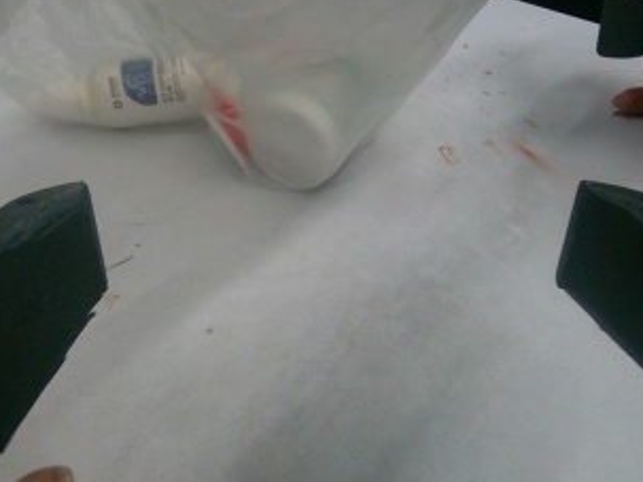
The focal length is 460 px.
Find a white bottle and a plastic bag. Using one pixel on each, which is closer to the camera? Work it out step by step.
White bottle: pixel (143, 92), depth ≈ 21.0 cm
Plastic bag: pixel (289, 54), depth ≈ 18.6 cm
Depths: 18.6 < 21.0
Answer: plastic bag
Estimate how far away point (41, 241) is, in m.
0.067
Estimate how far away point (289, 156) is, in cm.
19.5
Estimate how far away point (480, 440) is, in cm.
13.8
